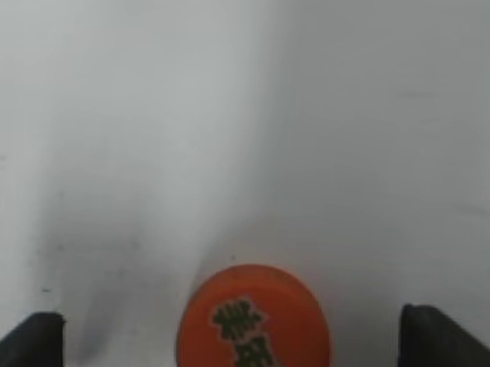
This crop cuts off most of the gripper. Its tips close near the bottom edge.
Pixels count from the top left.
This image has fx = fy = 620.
- alignment offset from the gripper axis to the cap seen at x=255, y=344: Right: 0 centimetres, then up: 1 centimetre
